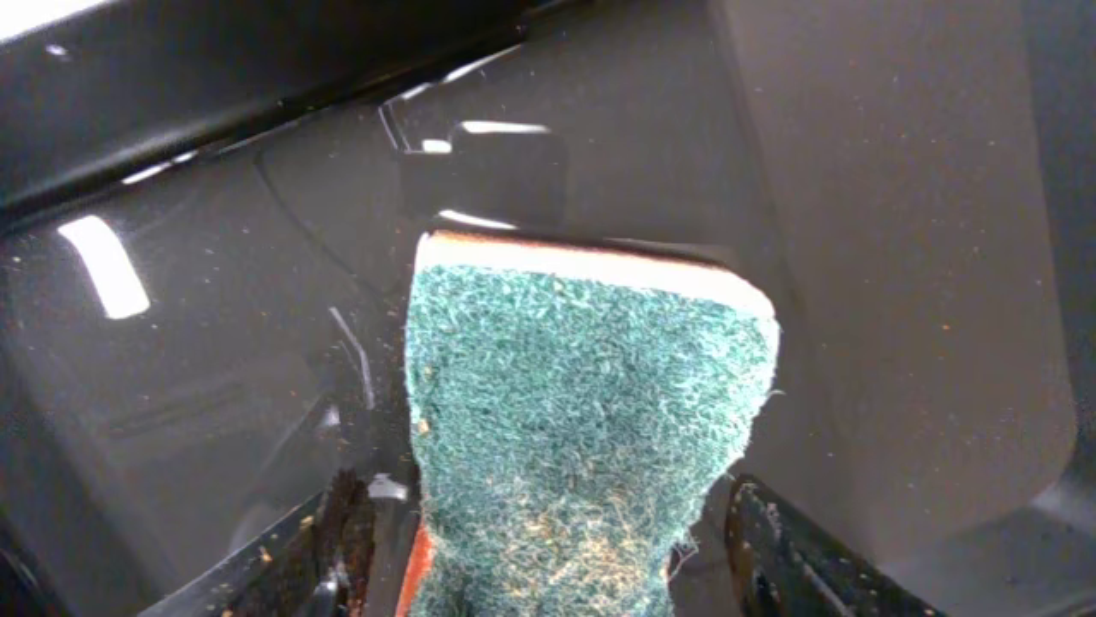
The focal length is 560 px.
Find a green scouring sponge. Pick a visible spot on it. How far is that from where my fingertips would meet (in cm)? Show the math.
Where the fingertips would meet: at (543, 507), depth: about 9.5 cm
Green scouring sponge: at (591, 353), depth: about 8.2 cm
Ahead = object depth - fingertip depth = 8.2 - 9.5 = -1.3 cm
Right of the fingertips: about 0.7 cm
Down from the fingertips: about -2.7 cm
Total distance = sqrt(ahead^2 + right^2 + down^2) = sqrt((-1.3)^2 + 0.7^2 + (-2.7)^2) = 3.1 cm
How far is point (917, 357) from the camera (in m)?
0.123
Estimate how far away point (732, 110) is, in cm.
10.8
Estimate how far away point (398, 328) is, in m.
0.110
